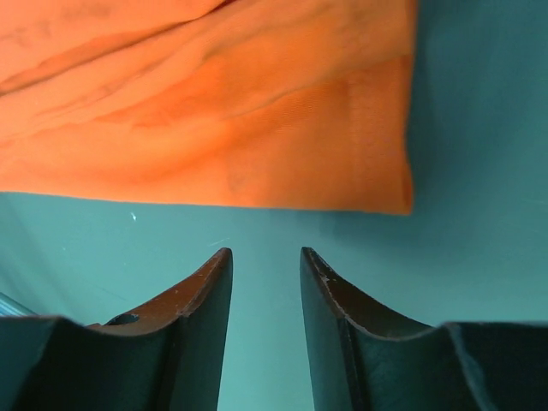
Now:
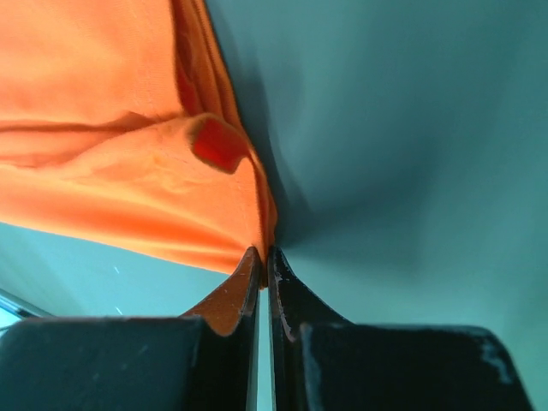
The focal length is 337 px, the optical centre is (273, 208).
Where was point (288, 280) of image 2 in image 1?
on the gripper
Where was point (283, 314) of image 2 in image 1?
on the gripper
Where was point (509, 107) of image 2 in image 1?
out of view
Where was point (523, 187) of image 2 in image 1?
out of view
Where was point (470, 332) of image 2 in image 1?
on the gripper
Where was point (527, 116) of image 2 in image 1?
out of view
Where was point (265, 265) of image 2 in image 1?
on the gripper
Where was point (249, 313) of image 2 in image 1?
on the gripper
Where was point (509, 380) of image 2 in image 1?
on the gripper
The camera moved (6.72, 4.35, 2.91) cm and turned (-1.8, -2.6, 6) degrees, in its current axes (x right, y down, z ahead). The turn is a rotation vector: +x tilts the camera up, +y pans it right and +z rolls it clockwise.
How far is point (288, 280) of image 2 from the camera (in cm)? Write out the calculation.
Same point in image 1: it moves with the camera, so can't triangulate
Depth by eye: about 10.4 cm
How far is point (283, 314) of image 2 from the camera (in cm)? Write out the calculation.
Same point in image 1: it moves with the camera, so can't triangulate
Depth by eye: about 7.9 cm
